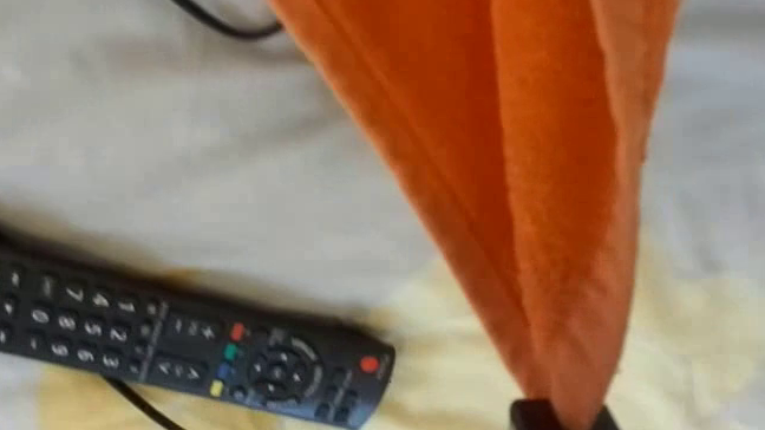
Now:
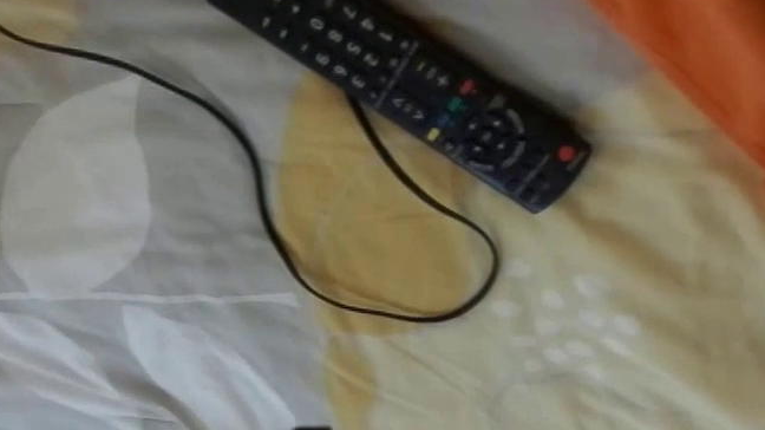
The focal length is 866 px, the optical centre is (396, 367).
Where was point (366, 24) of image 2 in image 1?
[99, 300]
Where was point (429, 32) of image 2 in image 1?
[175, 287]
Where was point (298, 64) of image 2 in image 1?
[32, 361]
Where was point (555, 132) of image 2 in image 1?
[350, 347]
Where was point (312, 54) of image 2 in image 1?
[45, 348]
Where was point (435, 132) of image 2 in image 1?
[218, 385]
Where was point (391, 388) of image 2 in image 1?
out of view
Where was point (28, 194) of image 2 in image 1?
out of view
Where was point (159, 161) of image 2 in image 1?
out of view
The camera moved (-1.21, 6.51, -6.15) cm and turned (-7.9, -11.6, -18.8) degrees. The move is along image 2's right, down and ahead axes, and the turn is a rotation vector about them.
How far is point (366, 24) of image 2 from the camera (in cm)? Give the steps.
In image 1: (99, 300)
Lens distortion: small
Without the rotation = (99, 300) rotated by (7.9, 11.6, 18.8) degrees = (332, 122)
Shift in y = 122 - 24 = 98 px
Pixels from centre = 122 - 367 = -245 px
Depth = (focal length × move down - pixels from centre × move ahead) / shift = (866 × 6.51 - (-245) × (-6.15)) / 98 = (5637.66 - 1506.75) / 98 = 4130.91 / 98 = 42.2 cm
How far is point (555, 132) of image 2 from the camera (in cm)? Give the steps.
In image 1: (350, 347)
Lens distortion: small
Without the rotation = (350, 347) rotated by (7.9, 11.6, 18.8) degrees = (553, 242)
Shift in y = 242 - 132 = 110 px
Pixels from centre = 242 - 367 = -125 px
Depth = (focal length × move down - pixels from centre × move ahead) / shift = (866 × 6.51 - (-125) × (-6.15)) / 110 = (5637.66 - 768.75) / 110 = 4868.91 / 110 = 44.3 cm
